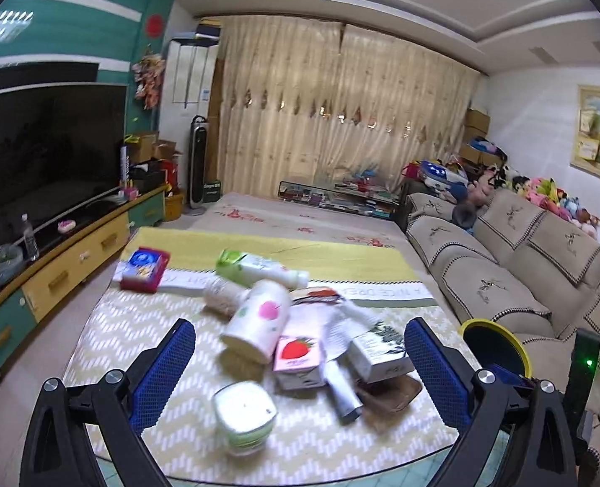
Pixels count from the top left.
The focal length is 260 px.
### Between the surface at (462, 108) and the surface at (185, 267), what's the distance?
Straight line: 10.7 feet.

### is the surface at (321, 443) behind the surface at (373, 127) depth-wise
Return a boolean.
False

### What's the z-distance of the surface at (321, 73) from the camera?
Looks like 7.8 feet.

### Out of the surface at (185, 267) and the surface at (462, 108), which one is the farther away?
Probably the surface at (462, 108).

